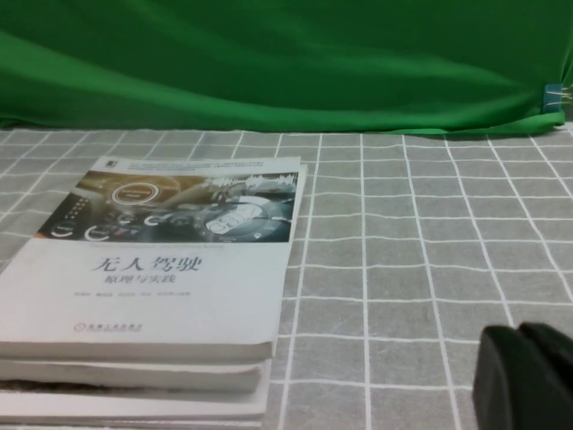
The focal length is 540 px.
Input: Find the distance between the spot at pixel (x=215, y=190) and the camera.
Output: 47.6 centimeters
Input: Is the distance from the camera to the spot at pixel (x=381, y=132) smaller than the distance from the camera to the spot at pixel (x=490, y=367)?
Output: no
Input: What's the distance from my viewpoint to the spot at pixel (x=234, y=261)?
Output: 37.9 centimeters
